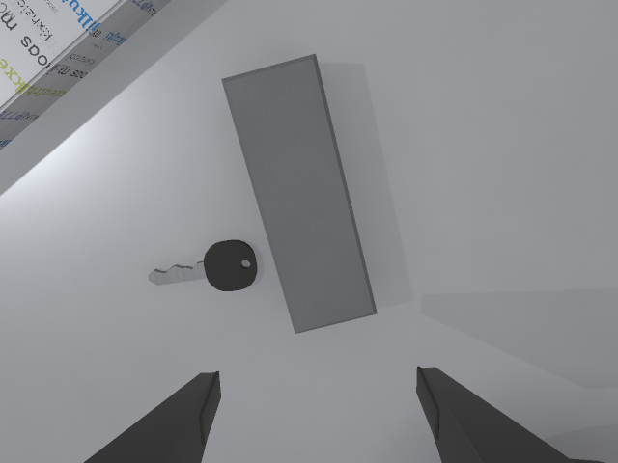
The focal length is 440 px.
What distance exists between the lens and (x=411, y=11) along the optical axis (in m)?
0.164

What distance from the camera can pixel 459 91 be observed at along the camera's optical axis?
6.76 inches

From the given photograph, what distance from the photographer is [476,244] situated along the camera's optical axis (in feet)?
0.613

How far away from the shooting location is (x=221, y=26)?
16.5 centimetres

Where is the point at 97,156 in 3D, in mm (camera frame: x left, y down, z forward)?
(84, -30, 175)

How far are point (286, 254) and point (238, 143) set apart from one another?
4.9cm

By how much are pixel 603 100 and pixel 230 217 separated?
156 millimetres

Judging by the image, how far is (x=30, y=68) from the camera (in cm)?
14.3

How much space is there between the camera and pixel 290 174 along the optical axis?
0.512ft

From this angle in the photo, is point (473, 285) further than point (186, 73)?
Yes

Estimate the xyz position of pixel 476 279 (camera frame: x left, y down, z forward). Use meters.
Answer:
(-0.072, 0.021, 0.191)

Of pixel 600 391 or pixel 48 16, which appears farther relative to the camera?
pixel 600 391

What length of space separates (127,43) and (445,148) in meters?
0.128

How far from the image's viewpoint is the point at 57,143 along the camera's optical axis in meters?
0.174

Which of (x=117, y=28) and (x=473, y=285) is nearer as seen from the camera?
(x=117, y=28)

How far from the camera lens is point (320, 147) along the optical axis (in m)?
0.154
